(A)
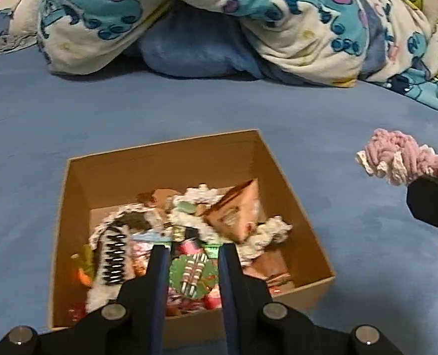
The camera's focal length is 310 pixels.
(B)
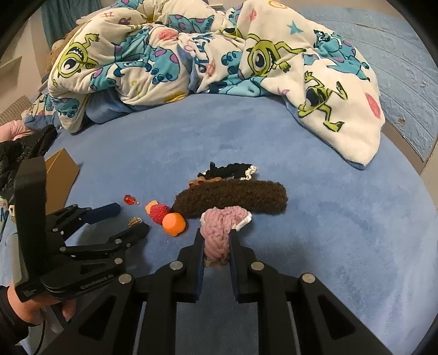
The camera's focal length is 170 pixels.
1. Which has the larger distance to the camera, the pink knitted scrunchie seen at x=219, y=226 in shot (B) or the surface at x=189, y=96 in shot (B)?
The surface at x=189, y=96 in shot (B)
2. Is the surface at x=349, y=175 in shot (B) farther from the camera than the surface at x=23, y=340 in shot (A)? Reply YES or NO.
YES
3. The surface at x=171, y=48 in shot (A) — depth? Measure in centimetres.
~51.8 centimetres
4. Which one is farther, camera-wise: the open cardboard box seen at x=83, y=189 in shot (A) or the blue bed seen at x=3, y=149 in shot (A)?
The blue bed
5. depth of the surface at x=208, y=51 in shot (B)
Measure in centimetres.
~39.9 centimetres
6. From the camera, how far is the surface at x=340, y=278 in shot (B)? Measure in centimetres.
~11.2 centimetres
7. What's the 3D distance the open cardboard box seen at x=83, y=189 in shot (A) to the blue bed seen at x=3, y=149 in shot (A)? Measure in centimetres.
~23.4 centimetres
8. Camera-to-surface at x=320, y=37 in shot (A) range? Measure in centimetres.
~49.0 centimetres
